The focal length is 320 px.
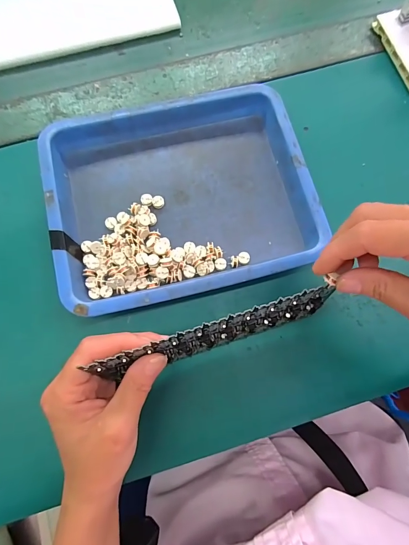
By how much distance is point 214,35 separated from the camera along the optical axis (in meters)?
0.35

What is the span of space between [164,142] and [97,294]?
0.510 feet

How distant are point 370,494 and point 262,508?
11.2 centimetres

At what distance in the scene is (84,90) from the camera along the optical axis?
318 mm

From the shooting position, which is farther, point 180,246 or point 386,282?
point 180,246

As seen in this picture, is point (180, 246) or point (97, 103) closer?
point (180, 246)

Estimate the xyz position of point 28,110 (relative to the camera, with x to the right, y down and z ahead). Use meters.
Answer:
(-0.171, -0.158, 0.311)

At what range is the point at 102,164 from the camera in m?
0.29

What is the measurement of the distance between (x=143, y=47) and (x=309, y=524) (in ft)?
1.46

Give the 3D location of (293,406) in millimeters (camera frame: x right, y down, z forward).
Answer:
(71, 107, 256)

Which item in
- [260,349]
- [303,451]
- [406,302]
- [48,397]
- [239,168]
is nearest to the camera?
[406,302]

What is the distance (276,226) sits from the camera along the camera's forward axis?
283 millimetres

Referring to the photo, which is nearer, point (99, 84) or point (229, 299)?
point (229, 299)

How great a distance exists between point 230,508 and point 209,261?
0.805 ft

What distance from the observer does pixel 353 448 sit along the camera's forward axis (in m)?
0.35

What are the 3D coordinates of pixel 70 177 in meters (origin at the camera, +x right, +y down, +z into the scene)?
(-0.121, -0.085, 0.289)

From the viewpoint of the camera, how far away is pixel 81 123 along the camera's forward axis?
0.28 metres

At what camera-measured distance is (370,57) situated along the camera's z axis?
33.0cm

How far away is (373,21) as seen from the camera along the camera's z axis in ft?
1.10

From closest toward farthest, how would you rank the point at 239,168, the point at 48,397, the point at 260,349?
the point at 48,397 → the point at 260,349 → the point at 239,168

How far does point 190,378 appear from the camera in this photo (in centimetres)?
25.8

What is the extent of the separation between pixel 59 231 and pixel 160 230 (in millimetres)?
79

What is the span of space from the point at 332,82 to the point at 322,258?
0.24 metres
